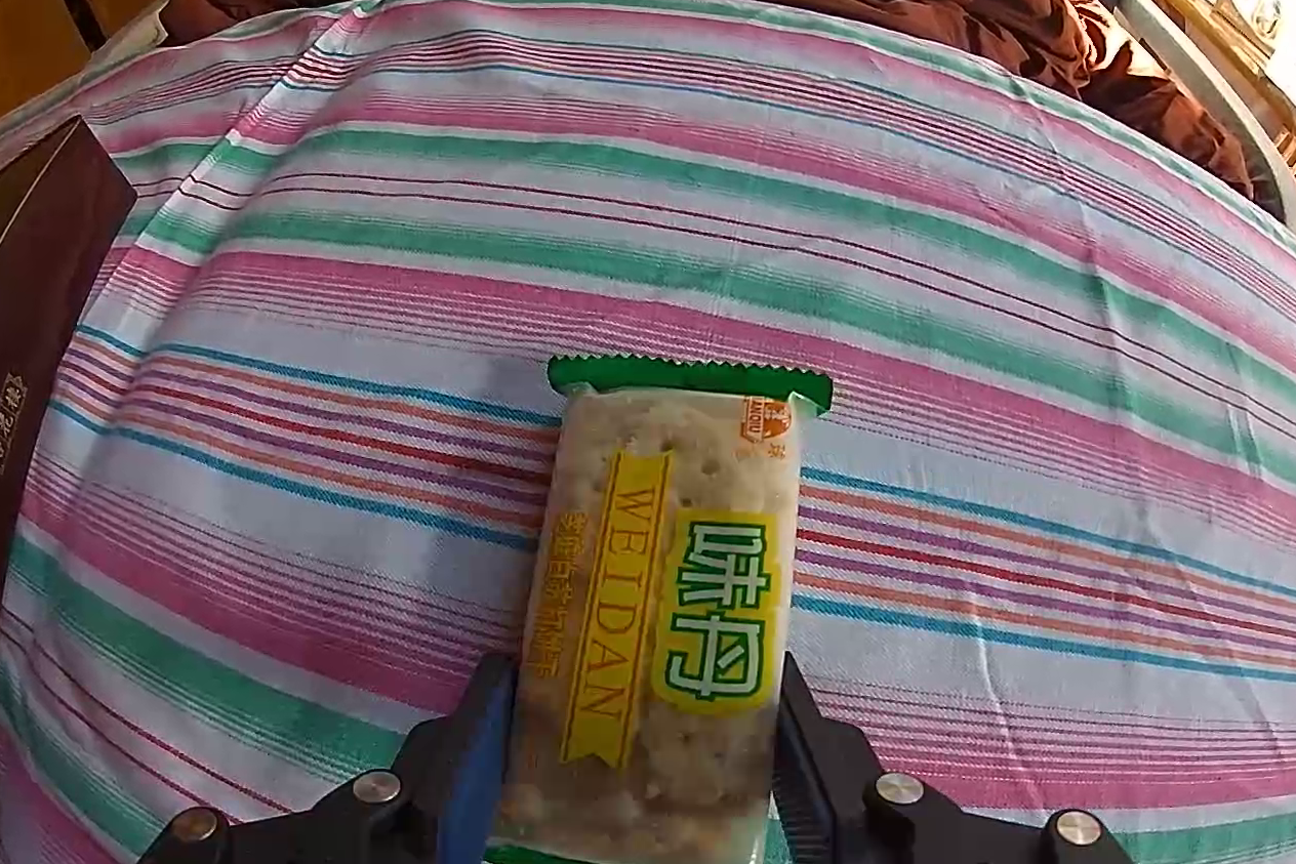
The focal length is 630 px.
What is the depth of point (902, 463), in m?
0.143
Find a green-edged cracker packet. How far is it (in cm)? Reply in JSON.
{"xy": [640, 762], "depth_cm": 10.0}
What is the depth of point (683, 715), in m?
0.100
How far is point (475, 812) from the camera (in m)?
0.083
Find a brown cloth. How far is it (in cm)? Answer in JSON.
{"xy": [1072, 45], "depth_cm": 30.0}
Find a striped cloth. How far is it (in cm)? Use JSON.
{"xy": [1130, 544], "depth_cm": 13.5}
